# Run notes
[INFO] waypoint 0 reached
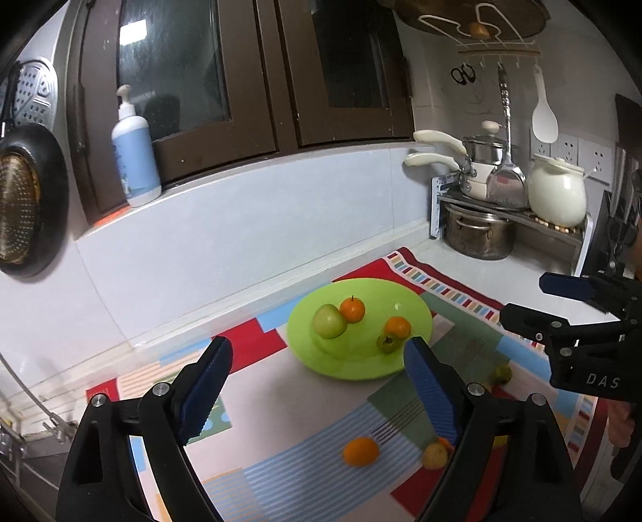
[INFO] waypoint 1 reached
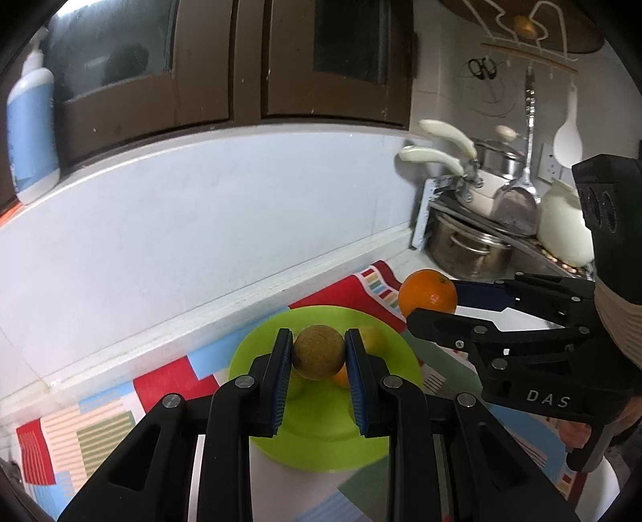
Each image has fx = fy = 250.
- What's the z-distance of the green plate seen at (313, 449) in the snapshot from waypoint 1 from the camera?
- I'd say 192mm.
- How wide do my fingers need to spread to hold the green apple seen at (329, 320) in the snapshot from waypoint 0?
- 47mm
